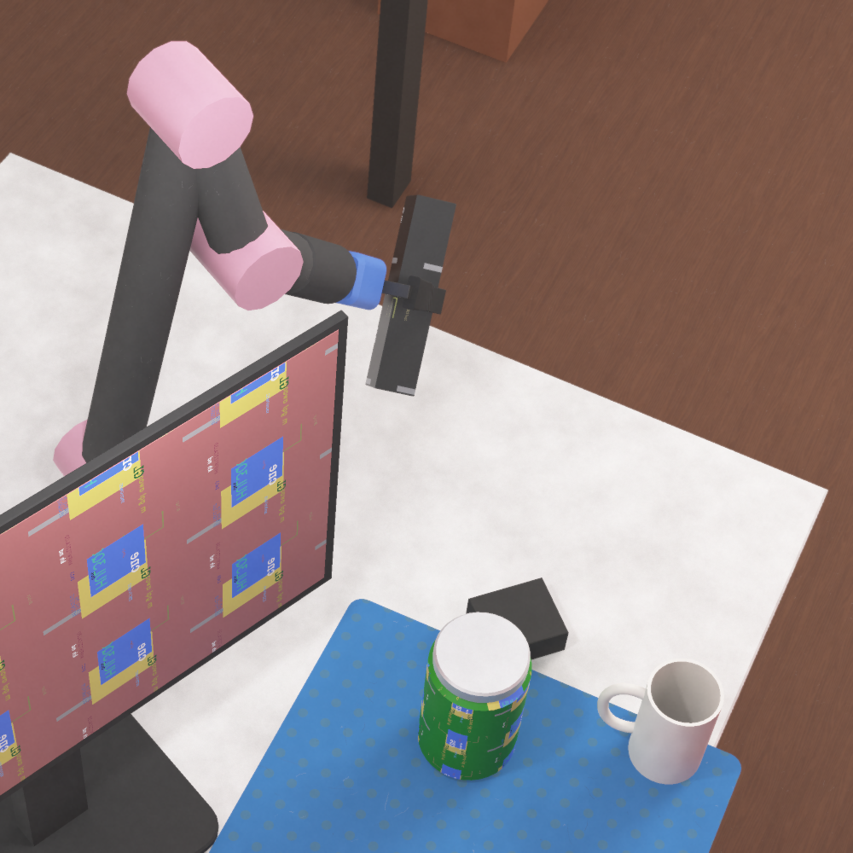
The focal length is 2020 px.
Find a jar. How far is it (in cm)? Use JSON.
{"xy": [474, 695], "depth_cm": 165.2}
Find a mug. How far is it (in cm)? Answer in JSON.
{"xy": [663, 736], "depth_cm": 172.1}
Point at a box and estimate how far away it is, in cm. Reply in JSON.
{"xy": [397, 320], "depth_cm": 190.0}
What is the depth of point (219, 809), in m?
1.736
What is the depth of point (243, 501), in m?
1.520
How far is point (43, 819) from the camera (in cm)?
167.1
